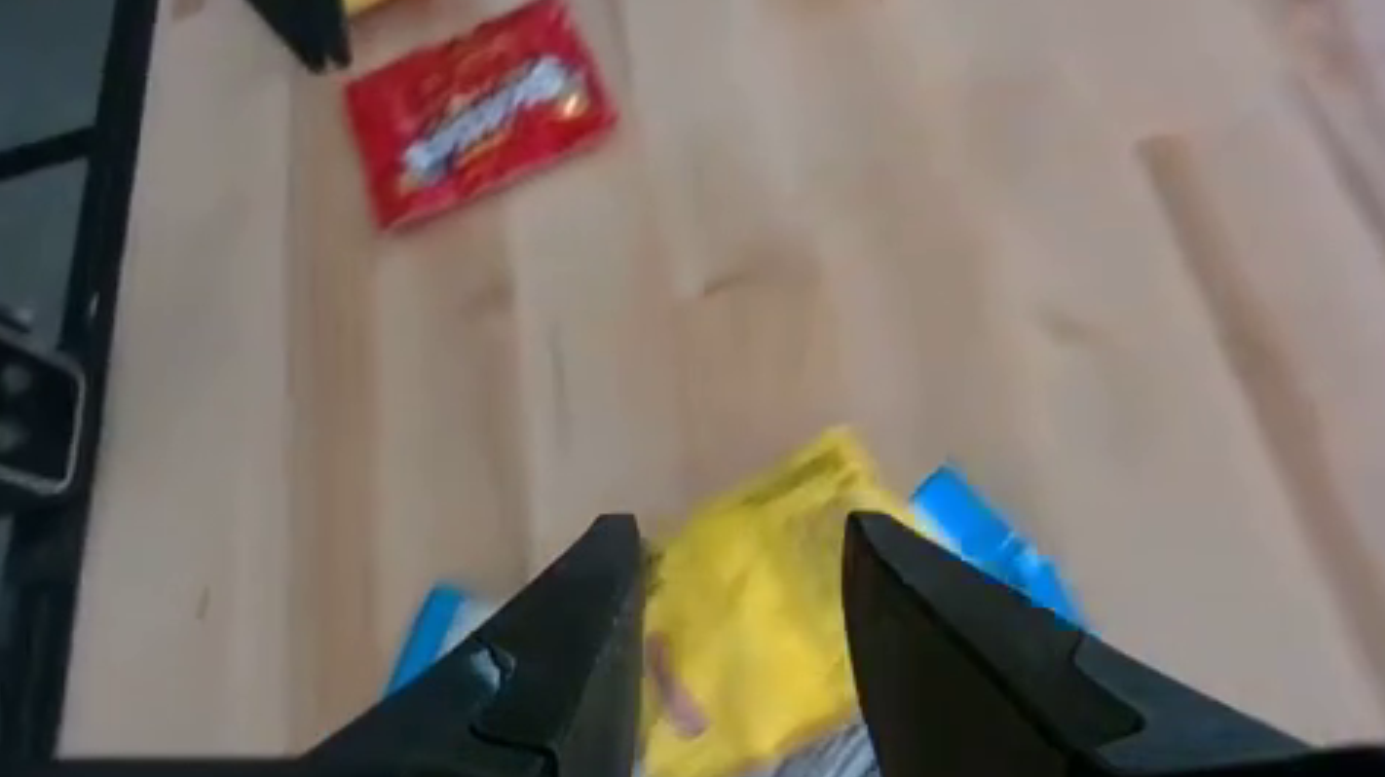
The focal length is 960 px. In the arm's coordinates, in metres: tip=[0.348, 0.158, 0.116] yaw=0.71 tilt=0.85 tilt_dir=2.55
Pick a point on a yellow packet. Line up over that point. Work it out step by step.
Yellow packet: at (752, 611)
Going straight down, the gripper lands at: (876, 710)
Error right in the picture ≈ -0.021 m
Error up in the picture ≈ 0.015 m
Picture right, in the arm's axes = (cos(yaw), sin(yaw)) = (cos(0.71), sin(0.71)) = (0.758, 0.652)
Picture up, in the arm's axes = (-sin(yaw), cos(yaw)) = (-0.652, 0.758)
Move = error right × picture right + error up × picture up = -0.021 × (0.758, 0.652) + 0.015 × (-0.652, 0.758) = (-0.026, -0.002) m
Target = tip + move = (0.348, 0.158) + (-0.026, -0.002) = (0.322, 0.156) m
Distance to move = √((-0.026)² + (-0.002)²) = 0.026 m
Already lined up (within 0.02 m)? 0.026 ≥ 0.02, so no
